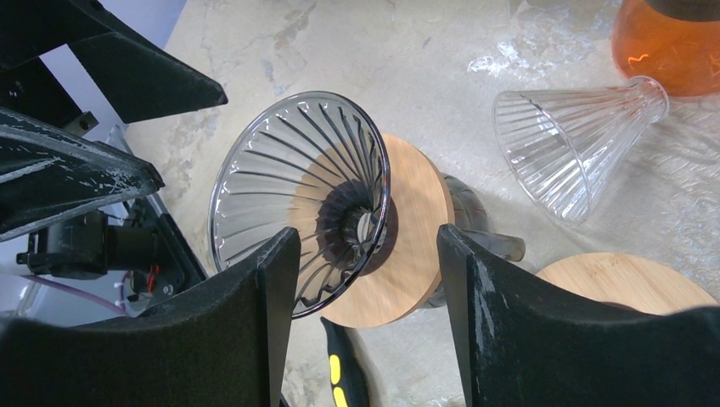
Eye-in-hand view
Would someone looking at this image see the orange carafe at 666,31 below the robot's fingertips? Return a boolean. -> false
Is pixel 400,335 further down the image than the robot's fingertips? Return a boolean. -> true
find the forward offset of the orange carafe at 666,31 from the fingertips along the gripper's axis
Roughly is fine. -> 112 millimetres
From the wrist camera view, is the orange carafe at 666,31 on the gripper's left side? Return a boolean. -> false
